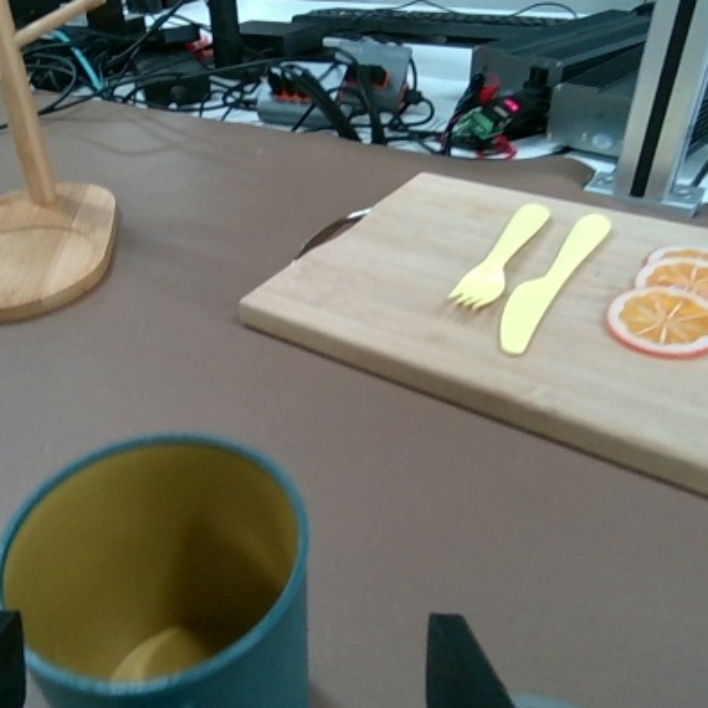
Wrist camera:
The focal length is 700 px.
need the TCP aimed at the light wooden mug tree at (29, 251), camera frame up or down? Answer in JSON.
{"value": "up"}
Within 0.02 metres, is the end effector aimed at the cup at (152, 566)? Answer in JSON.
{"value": false}
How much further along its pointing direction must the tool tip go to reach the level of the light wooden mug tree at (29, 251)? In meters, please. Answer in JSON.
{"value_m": 0.373}
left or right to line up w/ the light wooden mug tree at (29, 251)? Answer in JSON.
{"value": "left"}
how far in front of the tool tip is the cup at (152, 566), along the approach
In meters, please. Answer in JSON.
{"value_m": 0.077}
